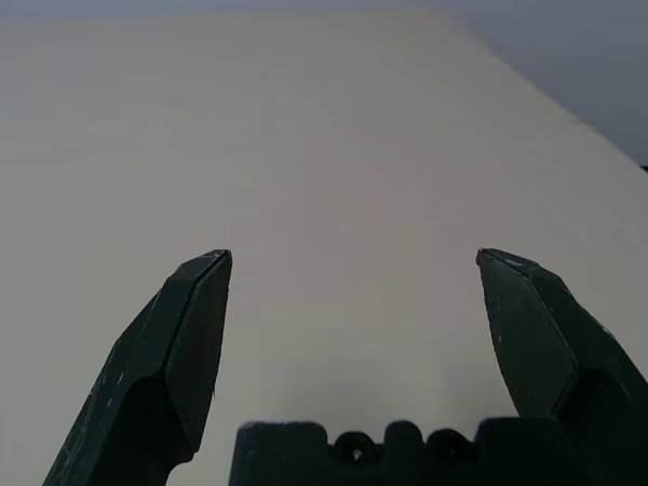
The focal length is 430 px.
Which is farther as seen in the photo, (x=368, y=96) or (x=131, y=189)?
(x=368, y=96)

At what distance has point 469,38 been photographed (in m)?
0.611

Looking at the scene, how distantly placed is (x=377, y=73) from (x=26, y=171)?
379mm

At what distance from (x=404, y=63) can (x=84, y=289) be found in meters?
0.456

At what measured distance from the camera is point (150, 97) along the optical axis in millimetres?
475

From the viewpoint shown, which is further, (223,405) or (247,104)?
(247,104)

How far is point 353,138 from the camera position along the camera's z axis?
376 millimetres

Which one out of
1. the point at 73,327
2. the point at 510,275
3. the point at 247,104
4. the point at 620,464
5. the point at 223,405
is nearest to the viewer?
the point at 620,464

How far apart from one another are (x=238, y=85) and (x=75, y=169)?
0.214 metres

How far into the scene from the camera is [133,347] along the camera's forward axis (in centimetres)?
8.0

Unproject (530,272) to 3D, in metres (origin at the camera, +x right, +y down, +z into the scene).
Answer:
(0.047, 0.007, 0.097)

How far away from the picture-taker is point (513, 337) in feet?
0.324

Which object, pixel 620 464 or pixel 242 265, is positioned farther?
pixel 242 265

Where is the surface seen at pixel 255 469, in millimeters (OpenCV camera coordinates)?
(-9, 30, 56)

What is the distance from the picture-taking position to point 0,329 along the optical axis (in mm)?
225

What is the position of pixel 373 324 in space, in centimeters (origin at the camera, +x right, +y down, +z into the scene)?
(2.5, 4.2, 21.9)

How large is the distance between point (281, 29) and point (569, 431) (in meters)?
0.691

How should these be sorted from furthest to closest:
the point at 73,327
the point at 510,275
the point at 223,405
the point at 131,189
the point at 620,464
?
the point at 131,189 → the point at 73,327 → the point at 223,405 → the point at 510,275 → the point at 620,464

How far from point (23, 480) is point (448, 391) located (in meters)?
0.178

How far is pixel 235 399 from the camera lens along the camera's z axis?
0.623 feet

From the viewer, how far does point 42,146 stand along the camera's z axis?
394 millimetres

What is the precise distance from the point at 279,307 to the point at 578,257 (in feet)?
0.581

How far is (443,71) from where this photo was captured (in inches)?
19.84
